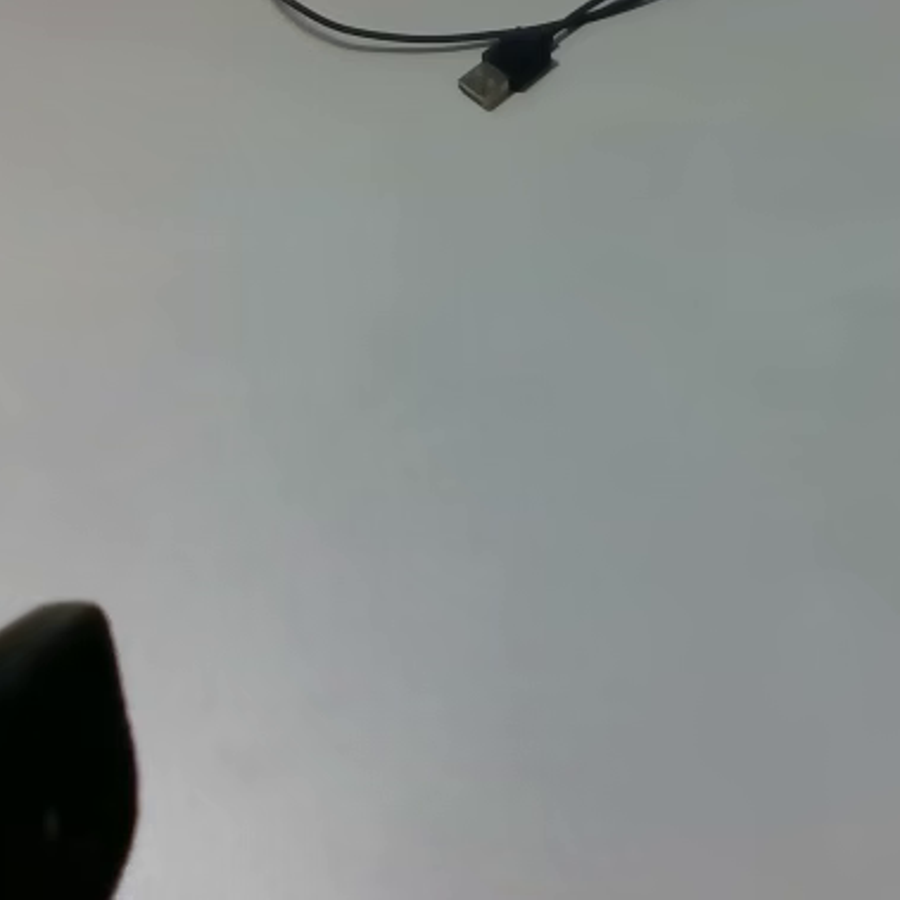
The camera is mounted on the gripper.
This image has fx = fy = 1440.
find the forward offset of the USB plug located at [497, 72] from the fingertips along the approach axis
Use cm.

35.1 centimetres.

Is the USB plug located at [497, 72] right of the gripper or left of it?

Left.

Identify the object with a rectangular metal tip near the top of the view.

It is a USB plug on the end of a cable.

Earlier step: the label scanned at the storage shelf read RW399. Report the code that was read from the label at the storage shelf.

The label at the storage shelf read RW399.

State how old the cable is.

Can't tell from the photo

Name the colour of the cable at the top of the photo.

Black

